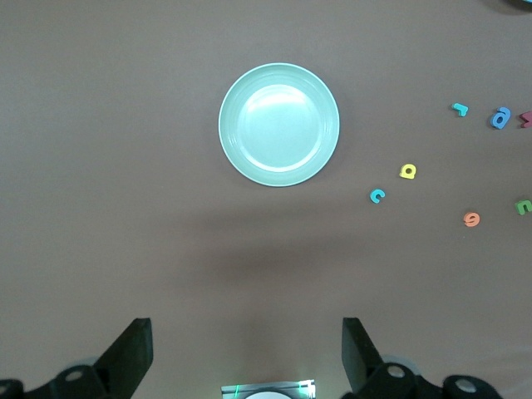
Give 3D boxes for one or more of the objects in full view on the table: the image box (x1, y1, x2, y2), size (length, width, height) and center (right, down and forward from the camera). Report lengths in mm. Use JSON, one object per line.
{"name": "light green plate", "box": [219, 63, 339, 186], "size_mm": [193, 191, 22], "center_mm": [21, -120, 539]}

